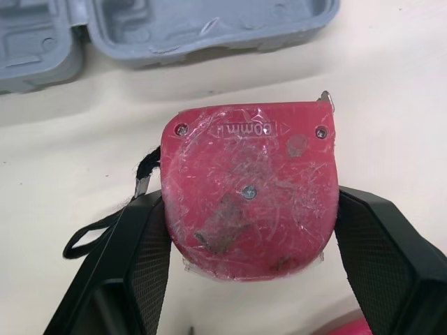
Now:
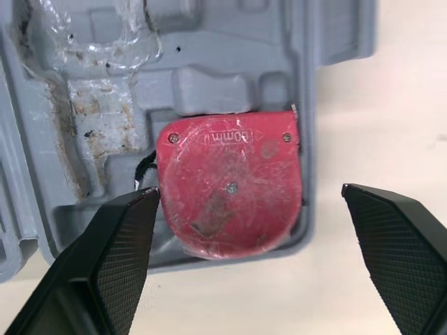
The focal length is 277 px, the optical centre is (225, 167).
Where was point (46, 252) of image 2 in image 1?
[96, 39]
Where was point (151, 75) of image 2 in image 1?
out of view
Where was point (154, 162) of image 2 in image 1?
on the gripper
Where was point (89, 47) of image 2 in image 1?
out of view
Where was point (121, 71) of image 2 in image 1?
out of view
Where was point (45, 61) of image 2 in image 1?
out of view
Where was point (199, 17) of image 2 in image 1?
out of view
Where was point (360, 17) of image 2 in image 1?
out of view
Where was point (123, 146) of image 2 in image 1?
out of view
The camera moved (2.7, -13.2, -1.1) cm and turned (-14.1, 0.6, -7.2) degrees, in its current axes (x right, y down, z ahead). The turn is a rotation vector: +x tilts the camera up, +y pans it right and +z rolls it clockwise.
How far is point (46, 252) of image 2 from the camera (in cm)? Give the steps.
Same point in image 1: (96, 39)
Lens distortion: small
Corrected for the turn = (96, 39) rotated by (14.1, -0.6, 7.2) degrees = (94, -77)
Shift in y = -77 - 252 = -329 px
Pixels from centre = -77 - 167 = -244 px
Depth = (focal length * move down - pixels from centre * move ahead) / shift = (277 * (-13.2) - (-244) * (-1.1)) / (-329) = (-3656.4 - 268.4) / (-329) = -3924.8 / (-329) = 11.9 cm
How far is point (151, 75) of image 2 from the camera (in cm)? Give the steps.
Same point in image 1: out of view, so can't triangulate
Estimated depth ~ 11.7 cm
